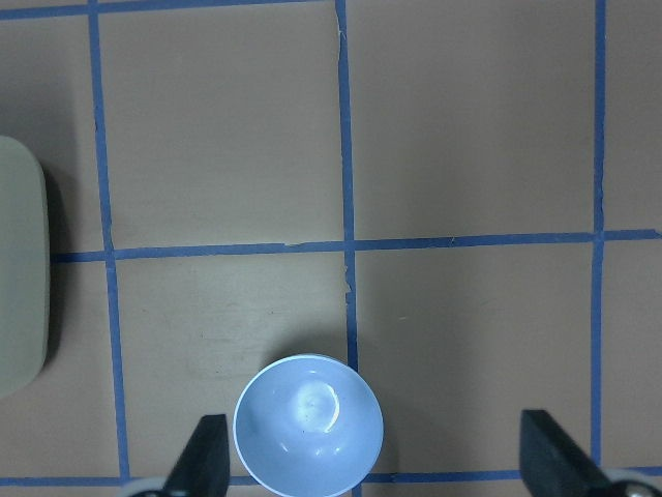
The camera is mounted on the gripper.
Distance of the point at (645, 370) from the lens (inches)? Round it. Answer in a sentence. Relative to the camera, the point at (645, 370) sits at a depth of 19 inches.
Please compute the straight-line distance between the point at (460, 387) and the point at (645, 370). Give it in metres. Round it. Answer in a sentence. The segment joining the point at (460, 387) and the point at (645, 370) has a length of 0.18 metres.
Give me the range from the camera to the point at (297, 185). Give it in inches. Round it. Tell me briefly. The depth of the point at (297, 185) is 19 inches.
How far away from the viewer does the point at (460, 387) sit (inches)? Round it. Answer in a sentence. Relative to the camera, the point at (460, 387) sits at a depth of 19 inches.
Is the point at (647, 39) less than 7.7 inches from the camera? nope
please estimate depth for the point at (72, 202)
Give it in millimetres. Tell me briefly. The point at (72, 202) is at a depth of 480 millimetres.
